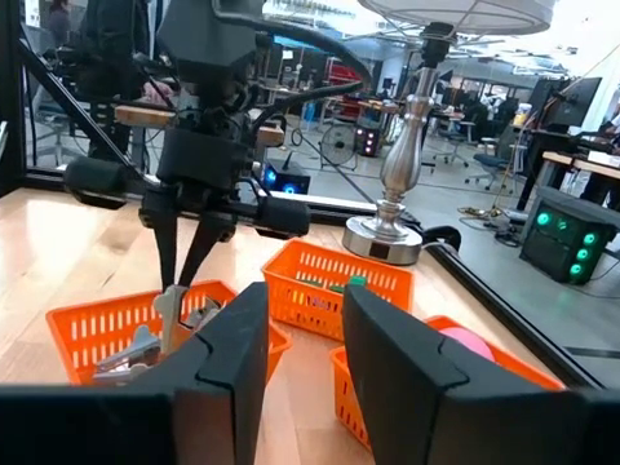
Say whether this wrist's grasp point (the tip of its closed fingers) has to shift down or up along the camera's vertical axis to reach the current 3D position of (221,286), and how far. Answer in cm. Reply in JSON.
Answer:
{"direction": "down", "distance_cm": 3.0}

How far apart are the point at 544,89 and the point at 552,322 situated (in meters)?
2.434

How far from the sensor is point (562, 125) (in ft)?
12.420

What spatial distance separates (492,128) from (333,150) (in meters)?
1.661

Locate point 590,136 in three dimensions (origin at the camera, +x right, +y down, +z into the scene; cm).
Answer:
(220.1, -75.9, 349.3)

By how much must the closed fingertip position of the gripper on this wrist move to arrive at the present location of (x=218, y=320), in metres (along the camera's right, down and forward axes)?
(-0.018, -0.001, -0.031)

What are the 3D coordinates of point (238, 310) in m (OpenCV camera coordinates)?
(-0.015, 0.016, 0.084)

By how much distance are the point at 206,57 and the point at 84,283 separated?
0.301 m

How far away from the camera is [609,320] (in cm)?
267.5

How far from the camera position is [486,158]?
14.585ft

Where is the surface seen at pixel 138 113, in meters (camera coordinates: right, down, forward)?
(-0.674, -0.471, 1.592)

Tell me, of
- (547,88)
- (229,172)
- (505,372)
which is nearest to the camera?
(505,372)

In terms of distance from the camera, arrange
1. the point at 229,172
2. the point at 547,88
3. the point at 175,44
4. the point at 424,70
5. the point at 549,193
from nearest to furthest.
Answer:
1. the point at 175,44
2. the point at 229,172
3. the point at 424,70
4. the point at 549,193
5. the point at 547,88

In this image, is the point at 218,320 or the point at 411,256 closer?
the point at 218,320

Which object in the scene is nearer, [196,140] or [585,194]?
[196,140]

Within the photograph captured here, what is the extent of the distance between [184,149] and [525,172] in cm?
434.9

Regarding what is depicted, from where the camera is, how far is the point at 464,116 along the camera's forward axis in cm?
456.4

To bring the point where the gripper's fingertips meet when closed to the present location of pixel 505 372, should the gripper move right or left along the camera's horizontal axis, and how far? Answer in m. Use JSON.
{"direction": "right", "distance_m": 0.029}

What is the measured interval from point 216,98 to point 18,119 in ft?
1.798

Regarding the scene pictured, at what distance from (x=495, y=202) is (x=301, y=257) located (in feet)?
13.135

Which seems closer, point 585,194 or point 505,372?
point 505,372

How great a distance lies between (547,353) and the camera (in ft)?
1.568

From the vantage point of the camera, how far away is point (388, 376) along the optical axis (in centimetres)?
7.7

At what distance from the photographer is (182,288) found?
1.003ft

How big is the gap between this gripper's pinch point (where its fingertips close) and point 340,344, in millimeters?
334

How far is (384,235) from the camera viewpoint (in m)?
0.665

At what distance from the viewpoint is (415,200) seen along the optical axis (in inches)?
155.46
